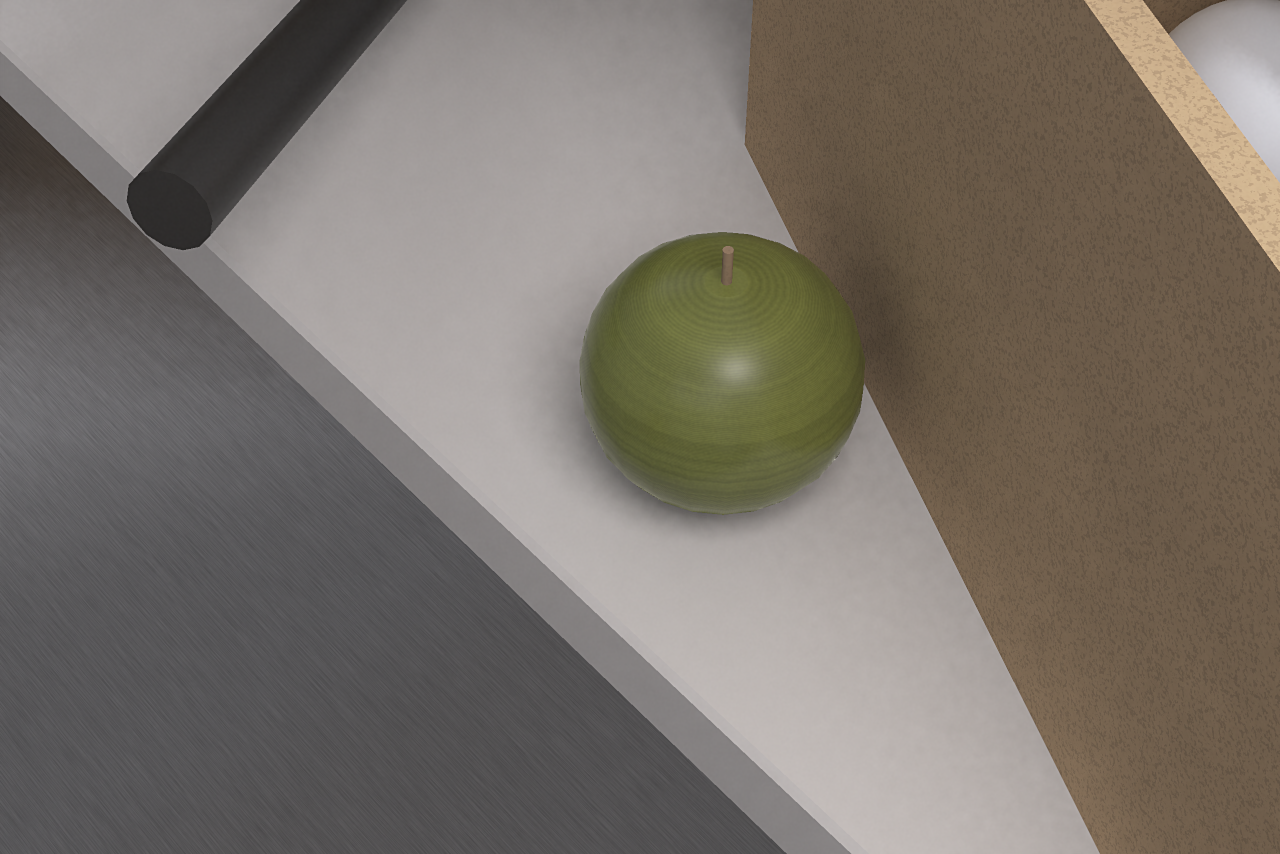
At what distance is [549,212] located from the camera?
53.9cm

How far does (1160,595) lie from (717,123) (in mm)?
253

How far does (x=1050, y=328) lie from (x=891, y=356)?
0.325ft

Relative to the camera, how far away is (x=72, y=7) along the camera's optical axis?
1.960 feet

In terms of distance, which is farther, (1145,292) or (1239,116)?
(1239,116)

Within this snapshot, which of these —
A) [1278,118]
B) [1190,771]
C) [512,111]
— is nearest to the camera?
[1190,771]

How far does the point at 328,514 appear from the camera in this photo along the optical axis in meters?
1.399

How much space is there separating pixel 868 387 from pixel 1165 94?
189 mm

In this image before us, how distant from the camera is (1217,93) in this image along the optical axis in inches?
19.02

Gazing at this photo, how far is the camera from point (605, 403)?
0.441 meters

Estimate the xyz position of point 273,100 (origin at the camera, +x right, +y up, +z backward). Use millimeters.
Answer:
(-91, 81, -472)

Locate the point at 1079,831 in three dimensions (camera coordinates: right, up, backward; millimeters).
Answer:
(96, -88, -416)

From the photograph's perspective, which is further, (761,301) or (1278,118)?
(1278,118)

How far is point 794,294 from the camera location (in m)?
0.436

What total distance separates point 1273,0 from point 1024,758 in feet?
0.699

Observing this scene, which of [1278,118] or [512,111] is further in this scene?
[512,111]

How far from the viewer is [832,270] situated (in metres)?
0.503

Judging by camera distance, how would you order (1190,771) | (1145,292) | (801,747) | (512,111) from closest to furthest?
(1145,292) < (1190,771) < (801,747) < (512,111)

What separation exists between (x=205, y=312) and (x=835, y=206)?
1.114 meters

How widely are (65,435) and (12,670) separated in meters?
0.209

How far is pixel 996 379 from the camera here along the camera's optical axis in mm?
409

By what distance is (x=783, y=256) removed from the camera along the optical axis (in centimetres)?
44.6

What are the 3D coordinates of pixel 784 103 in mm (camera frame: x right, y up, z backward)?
(39, 87, -511)
